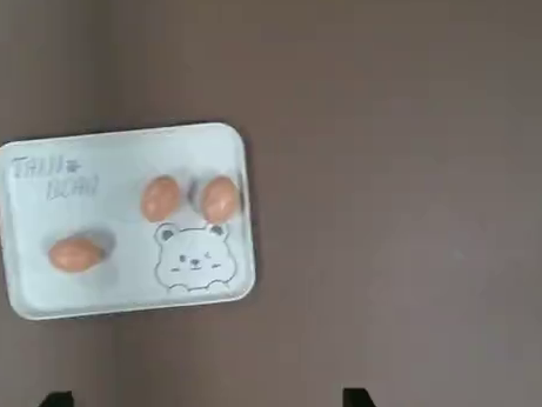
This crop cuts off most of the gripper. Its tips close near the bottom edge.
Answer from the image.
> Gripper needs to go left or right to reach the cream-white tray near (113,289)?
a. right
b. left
b
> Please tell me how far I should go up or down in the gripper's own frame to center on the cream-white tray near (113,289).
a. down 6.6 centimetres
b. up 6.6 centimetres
a
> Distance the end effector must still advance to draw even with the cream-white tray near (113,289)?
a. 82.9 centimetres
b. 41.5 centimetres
b
